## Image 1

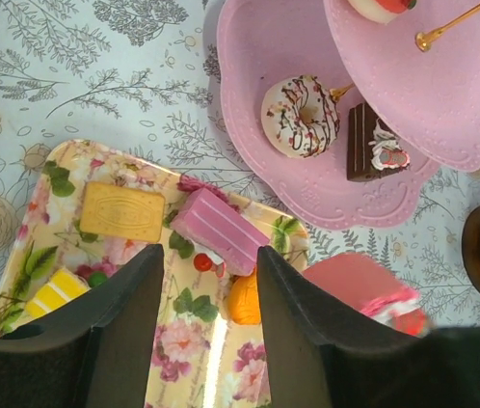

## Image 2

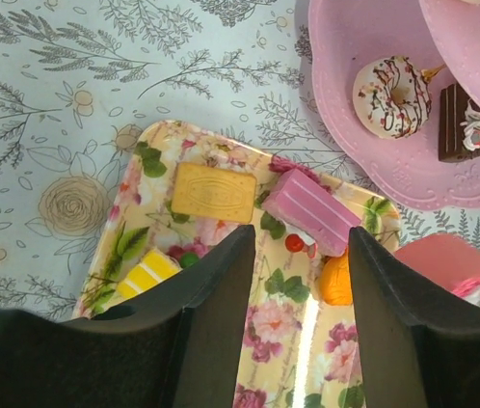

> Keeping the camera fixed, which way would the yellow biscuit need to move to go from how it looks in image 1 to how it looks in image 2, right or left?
Right.
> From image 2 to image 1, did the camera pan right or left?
Right.
